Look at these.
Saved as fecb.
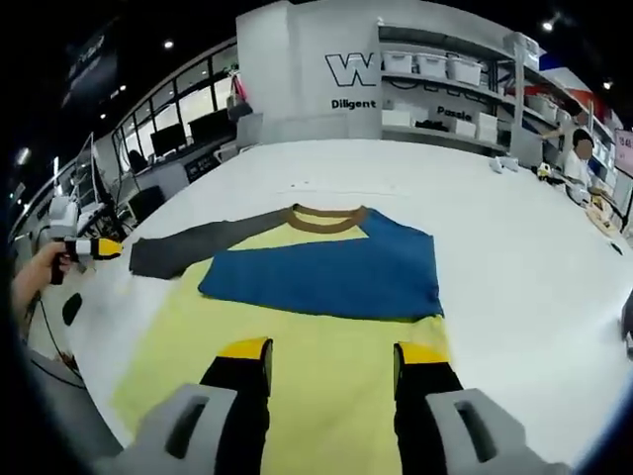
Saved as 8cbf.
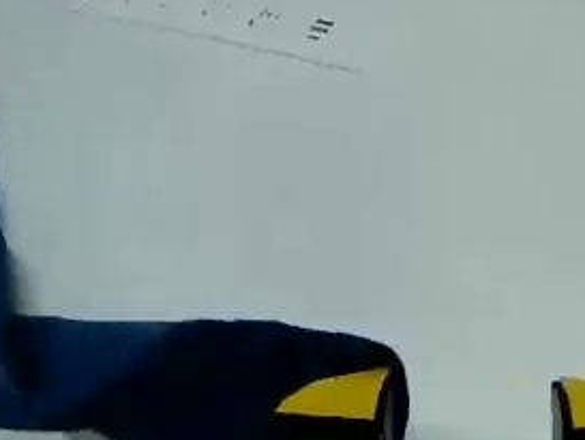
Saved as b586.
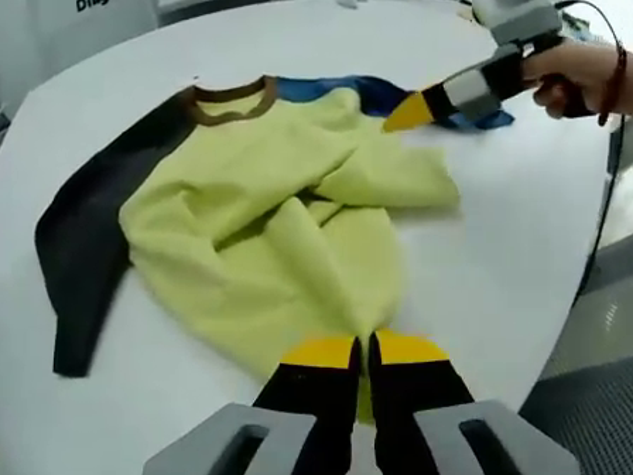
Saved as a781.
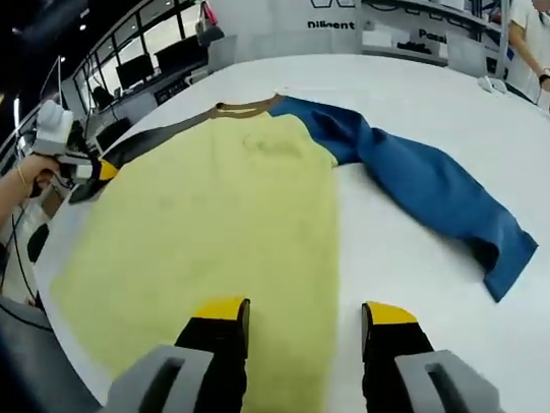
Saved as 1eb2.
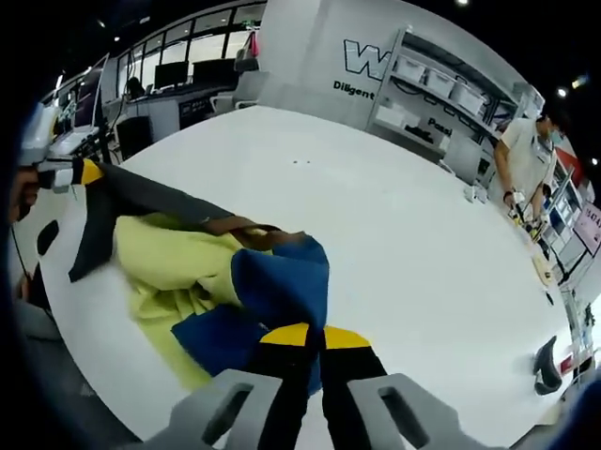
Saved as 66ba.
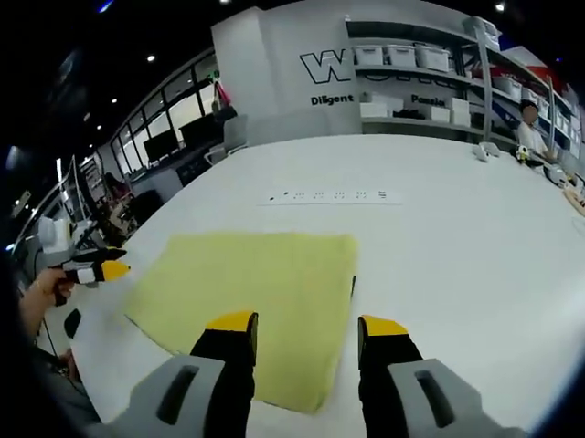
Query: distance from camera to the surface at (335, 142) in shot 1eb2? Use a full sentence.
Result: The surface at (335, 142) in shot 1eb2 lies at roughly 636 millimetres from the camera.
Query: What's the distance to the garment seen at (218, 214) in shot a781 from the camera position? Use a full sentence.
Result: The distance from the camera to the garment seen at (218, 214) in shot a781 is 186 millimetres.
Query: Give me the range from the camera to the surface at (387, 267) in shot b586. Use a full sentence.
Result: The scene depth at the surface at (387, 267) in shot b586 is 201 millimetres.
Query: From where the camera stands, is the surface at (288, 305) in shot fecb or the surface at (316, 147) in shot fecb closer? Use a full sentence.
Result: Between the surface at (288, 305) in shot fecb and the surface at (316, 147) in shot fecb, the one closer to the camera is the surface at (288, 305) in shot fecb.
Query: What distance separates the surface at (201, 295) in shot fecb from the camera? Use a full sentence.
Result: Seen from the camera, the surface at (201, 295) in shot fecb lies at a depth of 231 millimetres.
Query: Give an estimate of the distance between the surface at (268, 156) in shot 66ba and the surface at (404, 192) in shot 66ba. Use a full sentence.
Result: A straight line from the surface at (268, 156) in shot 66ba to the surface at (404, 192) in shot 66ba would be 551 millimetres long.
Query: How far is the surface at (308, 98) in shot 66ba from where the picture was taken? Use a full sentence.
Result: As far as I can tell, the surface at (308, 98) in shot 66ba is 2067 millimetres from the camera.
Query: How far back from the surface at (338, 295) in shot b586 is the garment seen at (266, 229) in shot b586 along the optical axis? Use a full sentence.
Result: The distance from the camera to the garment seen at (266, 229) in shot b586 exceeds that to the surface at (338, 295) in shot b586 by 50 millimetres.
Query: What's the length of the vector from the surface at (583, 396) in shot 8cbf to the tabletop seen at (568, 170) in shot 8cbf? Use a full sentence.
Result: The straight-line distance between the surface at (583, 396) in shot 8cbf and the tabletop seen at (568, 170) in shot 8cbf is 179 millimetres.
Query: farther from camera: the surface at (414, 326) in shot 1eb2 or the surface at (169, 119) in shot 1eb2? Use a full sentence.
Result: Ranking the surface at (414, 326) in shot 1eb2 and the surface at (169, 119) in shot 1eb2 by depth, the farther comes out as the surface at (169, 119) in shot 1eb2.
